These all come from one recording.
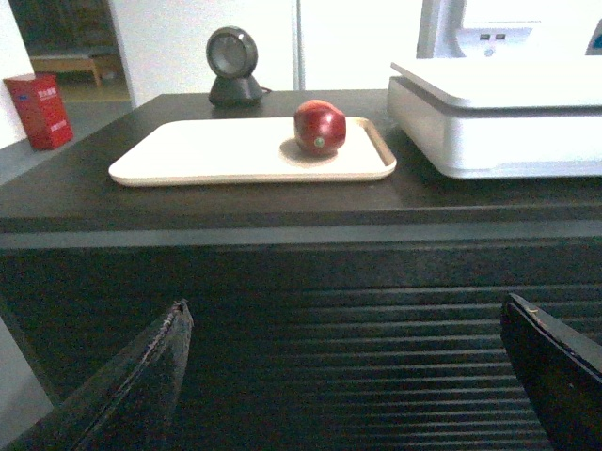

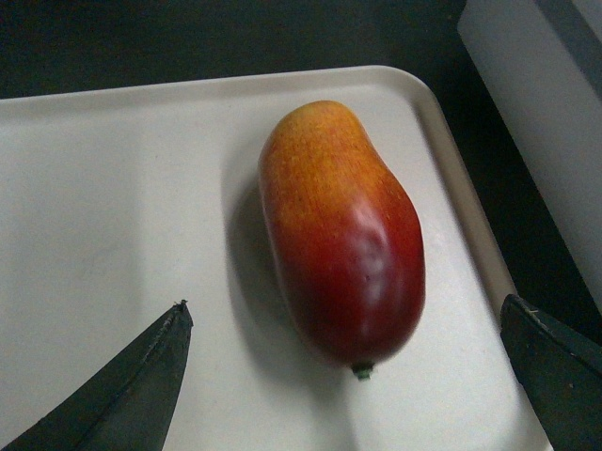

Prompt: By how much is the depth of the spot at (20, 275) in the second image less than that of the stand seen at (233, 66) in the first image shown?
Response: 504 mm.

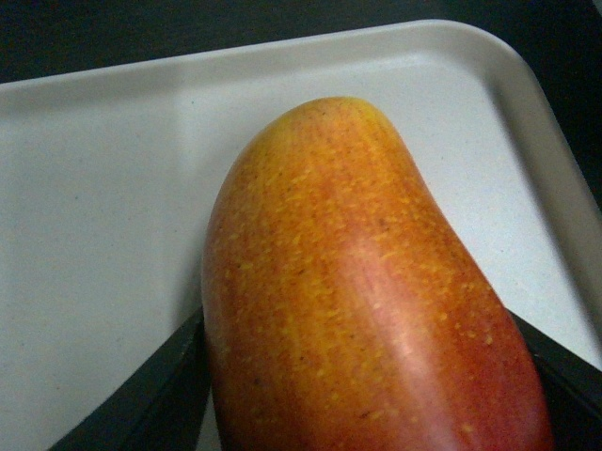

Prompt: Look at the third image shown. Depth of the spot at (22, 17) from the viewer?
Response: Roughly 150 mm.

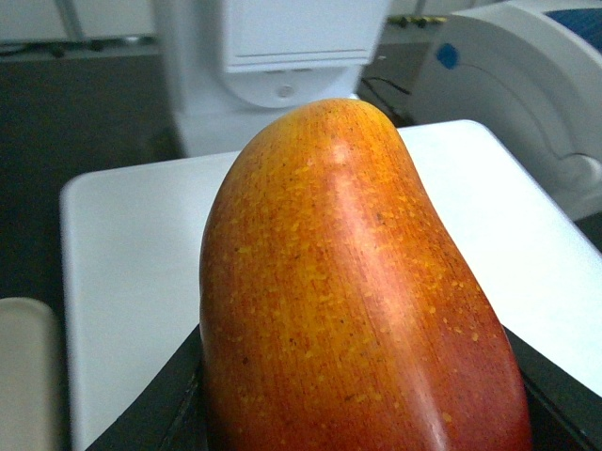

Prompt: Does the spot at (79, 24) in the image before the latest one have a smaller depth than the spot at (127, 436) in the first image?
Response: Nope.

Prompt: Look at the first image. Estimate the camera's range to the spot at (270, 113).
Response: Roughly 646 mm.

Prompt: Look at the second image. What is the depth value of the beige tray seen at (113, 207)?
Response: Roughly 187 mm.

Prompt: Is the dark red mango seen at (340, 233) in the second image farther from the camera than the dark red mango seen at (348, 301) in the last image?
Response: Yep.

